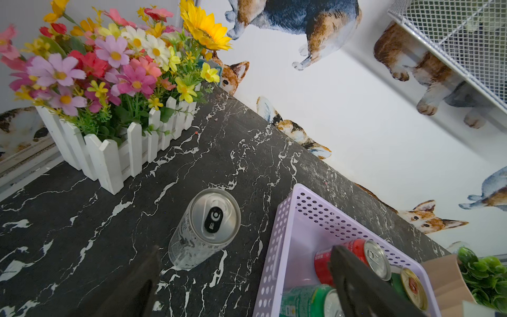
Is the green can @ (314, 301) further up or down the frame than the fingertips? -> down
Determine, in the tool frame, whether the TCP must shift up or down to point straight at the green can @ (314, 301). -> down
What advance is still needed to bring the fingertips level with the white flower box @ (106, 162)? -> about 12.4 cm
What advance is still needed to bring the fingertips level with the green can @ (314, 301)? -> about 5.7 cm
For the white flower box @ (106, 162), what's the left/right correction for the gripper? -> left: 17.0 cm
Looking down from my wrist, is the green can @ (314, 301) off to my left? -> no
